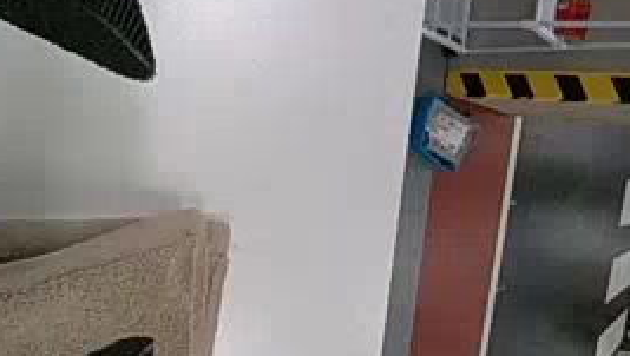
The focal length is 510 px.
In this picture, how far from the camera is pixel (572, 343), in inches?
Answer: Approx. 183.2 inches.
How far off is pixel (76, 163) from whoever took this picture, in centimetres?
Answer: Approx. 23.5 centimetres.
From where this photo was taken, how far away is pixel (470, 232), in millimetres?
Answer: Approx. 2529 millimetres.
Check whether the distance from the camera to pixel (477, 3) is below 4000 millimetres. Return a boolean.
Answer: True
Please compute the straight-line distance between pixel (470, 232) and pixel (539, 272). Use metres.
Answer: Approx. 1.355 metres.
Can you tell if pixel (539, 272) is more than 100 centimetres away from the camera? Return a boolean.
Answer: True
